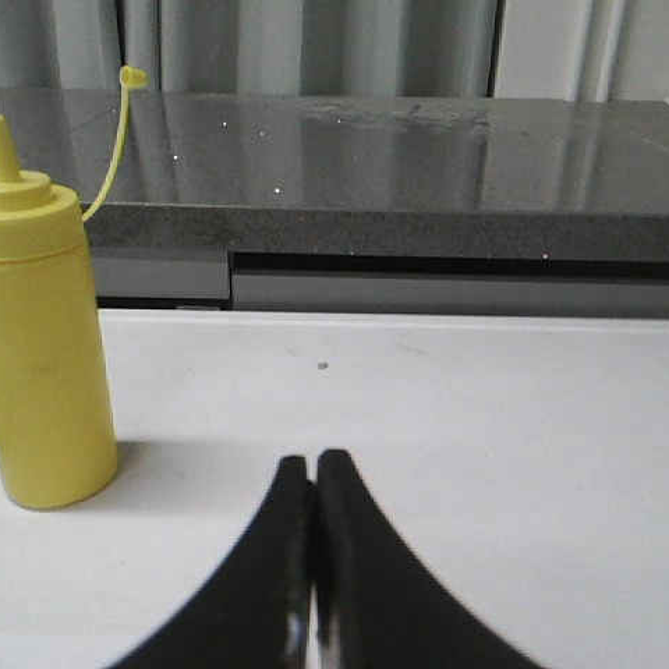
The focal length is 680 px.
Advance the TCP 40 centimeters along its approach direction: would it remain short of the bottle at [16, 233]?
no
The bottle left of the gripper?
yes
